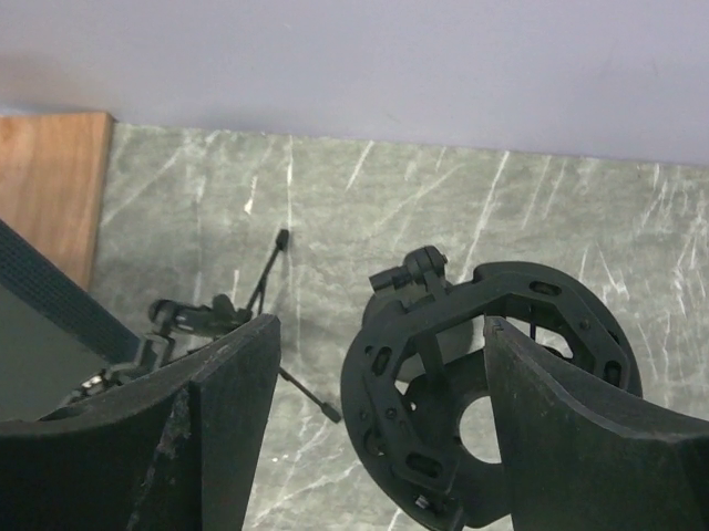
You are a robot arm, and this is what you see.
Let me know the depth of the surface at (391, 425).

Its depth is about 17.6 cm.

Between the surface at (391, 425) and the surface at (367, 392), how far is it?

roughly 1.5 cm

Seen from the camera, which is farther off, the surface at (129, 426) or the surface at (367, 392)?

I'd go with the surface at (367, 392).

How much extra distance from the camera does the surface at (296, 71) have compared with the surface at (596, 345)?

Something like 28.7 cm.

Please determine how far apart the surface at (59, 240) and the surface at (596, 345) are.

About 55.0 cm apart.

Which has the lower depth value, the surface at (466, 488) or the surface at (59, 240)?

The nearer one is the surface at (466, 488).

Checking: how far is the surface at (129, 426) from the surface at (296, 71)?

Around 42.6 cm, point to point.

